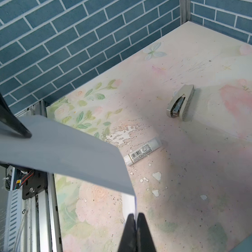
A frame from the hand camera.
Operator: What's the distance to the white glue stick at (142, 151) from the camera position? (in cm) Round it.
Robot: Its depth is about 36cm.
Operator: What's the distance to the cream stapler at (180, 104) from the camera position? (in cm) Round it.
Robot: About 41cm.
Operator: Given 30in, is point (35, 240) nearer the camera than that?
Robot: yep
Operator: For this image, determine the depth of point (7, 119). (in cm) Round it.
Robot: Its depth is about 12cm.
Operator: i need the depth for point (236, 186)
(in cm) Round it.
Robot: 28cm, roughly.
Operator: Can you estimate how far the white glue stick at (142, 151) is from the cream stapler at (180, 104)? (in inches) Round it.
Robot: Straight line: 6in.
